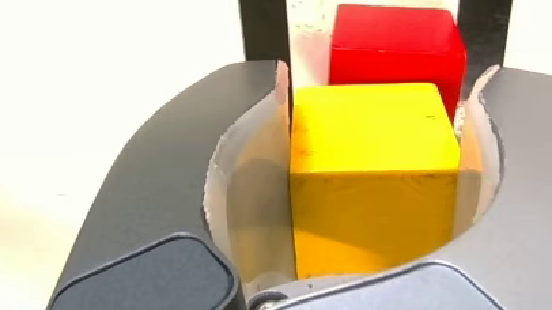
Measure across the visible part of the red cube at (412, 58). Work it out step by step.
Real span ≈ 3.9 cm
Edge pixels: (330, 42), (464, 68)
Span in the image = sqrt((464 - 330)^2 + (68 - 42)^2) = 136 px
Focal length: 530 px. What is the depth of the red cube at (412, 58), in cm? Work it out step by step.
Distance from the camera = focal length * real span / span in the image = 530 * 3.9 / 136 = 15.2 cm
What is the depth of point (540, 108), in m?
0.086
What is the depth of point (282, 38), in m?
0.196
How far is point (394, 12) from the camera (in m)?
0.179
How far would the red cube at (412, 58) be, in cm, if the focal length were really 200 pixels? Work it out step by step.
Distance from the camera = focal length * real span / span in the image = 200 * 3.9 / 136 = 5.7 cm
